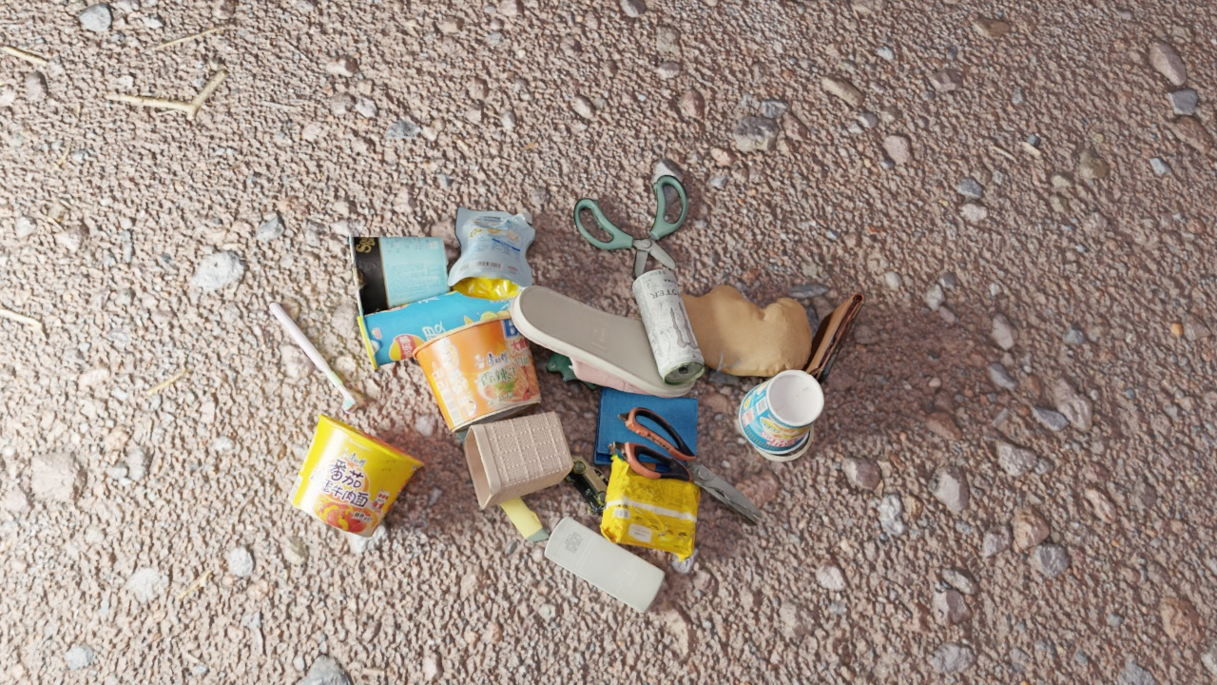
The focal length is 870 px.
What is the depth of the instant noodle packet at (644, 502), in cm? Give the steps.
Edges: (605, 498), (696, 521)
Physical span across the line of sight: about 11.7 cm
Span in the image = sqrt((696 - 605)^2 + (521 - 498)^2) = 94 px
Depth = focal length * physical span / span in the image = 870 * 11.7 / 94 = 108.3 cm
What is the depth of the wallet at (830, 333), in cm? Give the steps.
Edges: (858, 293), (815, 377)
Physical span across the line of sight: about 12.6 cm
Span in the image = sqrt((858 - 815)^2 + (377 - 293)^2) = 94 px
Depth = focal length * physical span / span in the image = 870 * 12.6 / 94 = 116.6 cm
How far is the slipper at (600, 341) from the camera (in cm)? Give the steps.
Edges: (510, 308), (691, 386)
Physical span across the line of sight: about 25.2 cm
Span in the image = sqrt((691 - 510)^2 + (386 - 308)^2) = 197 px
Depth = focal length * physical span / span in the image = 870 * 25.2 / 197 = 111.3 cm
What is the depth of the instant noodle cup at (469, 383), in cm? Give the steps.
Edges: (431, 392), (531, 354)
Physical span across the line of sight: about 13.5 cm
Span in the image = sqrt((531 - 431)^2 + (392 - 354)^2) = 107 px
Depth = focal length * physical span / span in the image = 870 * 13.5 / 107 = 109.8 cm
